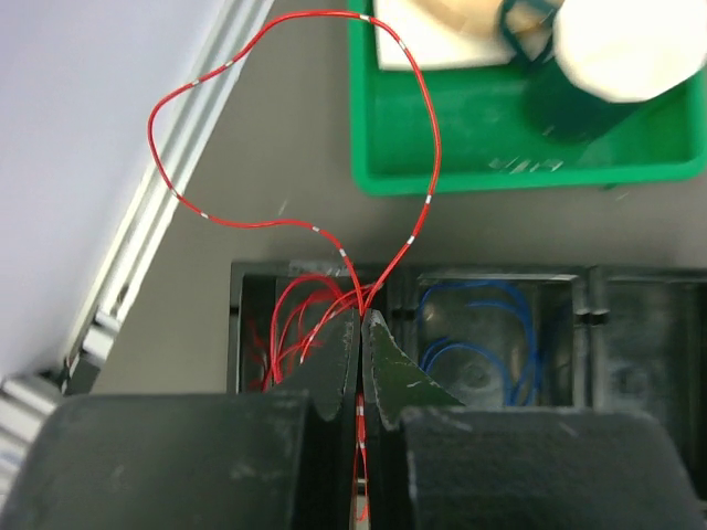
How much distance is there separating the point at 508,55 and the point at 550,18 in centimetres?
8.5

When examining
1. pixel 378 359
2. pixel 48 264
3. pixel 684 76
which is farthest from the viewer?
pixel 48 264

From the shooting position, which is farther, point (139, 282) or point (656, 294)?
point (139, 282)

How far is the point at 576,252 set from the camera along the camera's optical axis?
35.4 cm

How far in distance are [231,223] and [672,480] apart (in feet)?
1.25

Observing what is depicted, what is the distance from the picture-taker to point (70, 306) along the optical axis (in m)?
0.42

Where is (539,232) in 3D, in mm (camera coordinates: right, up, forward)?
(150, 28, 358)

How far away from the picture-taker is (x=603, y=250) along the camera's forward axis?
35.1 centimetres

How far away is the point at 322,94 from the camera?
0.38 m

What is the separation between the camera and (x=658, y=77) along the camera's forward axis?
0.24 meters

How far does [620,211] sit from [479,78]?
161 millimetres

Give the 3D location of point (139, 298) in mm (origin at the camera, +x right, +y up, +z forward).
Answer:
(-200, -30, 391)

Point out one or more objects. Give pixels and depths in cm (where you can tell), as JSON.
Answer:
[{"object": "thin red cable", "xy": [425, 166]}, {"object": "black tray", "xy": [249, 282], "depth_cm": 31.0}]

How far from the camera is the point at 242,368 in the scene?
0.997 ft

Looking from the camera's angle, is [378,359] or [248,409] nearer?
[248,409]

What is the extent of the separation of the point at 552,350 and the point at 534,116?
0.604ft

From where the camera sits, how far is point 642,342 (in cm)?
34.3

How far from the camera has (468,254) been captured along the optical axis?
1.189ft
